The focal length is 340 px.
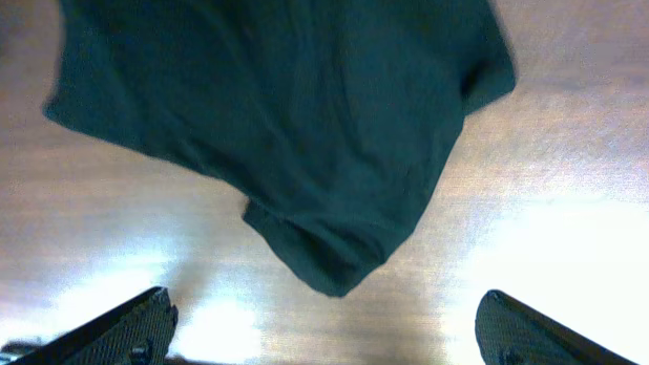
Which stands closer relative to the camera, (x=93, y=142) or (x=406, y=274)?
(x=406, y=274)

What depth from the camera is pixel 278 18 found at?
0.353 metres

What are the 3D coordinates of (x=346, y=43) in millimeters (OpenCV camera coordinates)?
(21, -133, 324)

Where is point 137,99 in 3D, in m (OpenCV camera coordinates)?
(-0.241, -0.107, 0.435)

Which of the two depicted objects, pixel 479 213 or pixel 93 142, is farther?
pixel 93 142

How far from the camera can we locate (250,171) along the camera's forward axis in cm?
39.7

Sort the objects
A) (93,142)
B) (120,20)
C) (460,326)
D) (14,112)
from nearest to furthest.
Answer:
(460,326) → (120,20) → (93,142) → (14,112)

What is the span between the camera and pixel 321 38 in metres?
0.335

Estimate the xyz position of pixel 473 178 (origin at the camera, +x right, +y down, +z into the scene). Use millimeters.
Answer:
(149, -4, 341)

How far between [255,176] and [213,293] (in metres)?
0.170

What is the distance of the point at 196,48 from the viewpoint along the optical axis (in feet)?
1.288

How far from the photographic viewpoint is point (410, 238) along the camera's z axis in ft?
1.196

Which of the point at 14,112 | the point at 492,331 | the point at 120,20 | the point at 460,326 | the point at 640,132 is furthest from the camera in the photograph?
the point at 14,112

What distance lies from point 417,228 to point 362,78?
165 mm

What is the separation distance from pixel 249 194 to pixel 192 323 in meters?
0.209

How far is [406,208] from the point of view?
1.156 feet

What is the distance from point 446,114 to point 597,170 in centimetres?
14.7

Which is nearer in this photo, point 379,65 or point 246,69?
point 379,65

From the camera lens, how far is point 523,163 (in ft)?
1.072

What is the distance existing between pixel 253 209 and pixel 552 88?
331 millimetres

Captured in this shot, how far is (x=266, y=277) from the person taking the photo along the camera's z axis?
417 mm

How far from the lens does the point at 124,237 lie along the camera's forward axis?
0.472 metres

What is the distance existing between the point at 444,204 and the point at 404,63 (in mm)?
146
